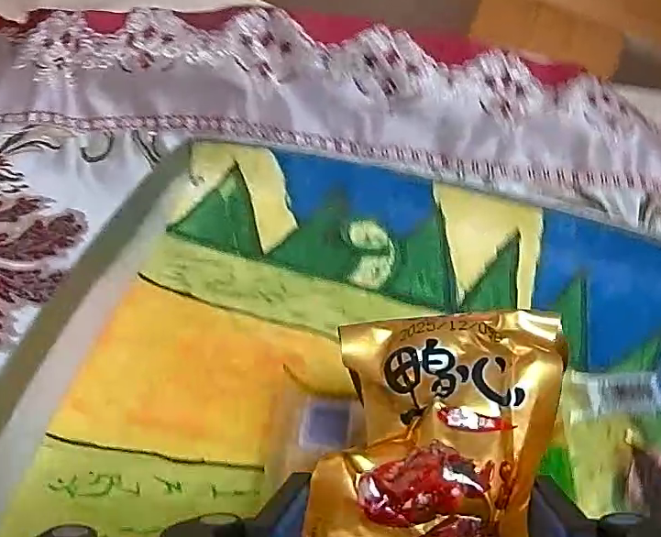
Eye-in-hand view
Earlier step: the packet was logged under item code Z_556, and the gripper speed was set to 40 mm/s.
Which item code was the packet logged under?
The packet was logged under item code Z_556.

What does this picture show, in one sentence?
It shows a gold snack packet in front of a colourful painted landscape surface, which lies on a white cloth with a lace edge.

how far away is pixel [582, 168] from the camera in this shot
Answer in centimetres. Answer in JSON.
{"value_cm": 38.0}

Which of pixel [178, 301] or pixel [402, 54] is the shorter distance from the camera? Answer in JSON.
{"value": "pixel [178, 301]"}

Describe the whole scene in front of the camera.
A shiny gold snack packet with black Chinese characters and a picture of reddish food is at the lower part of the view, near the gripper. Behind it is a painted surface with green triangular trees, blue and yellow areas and an orange band. Around that is a white cloth with lace trim and dark red patterns.

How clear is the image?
Rather soft, with smeared fine detail.

Which has the larger distance to the camera, the gold packet at [435, 487] or the tray at [49, 314]? Answer in JSON.
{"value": "tray"}

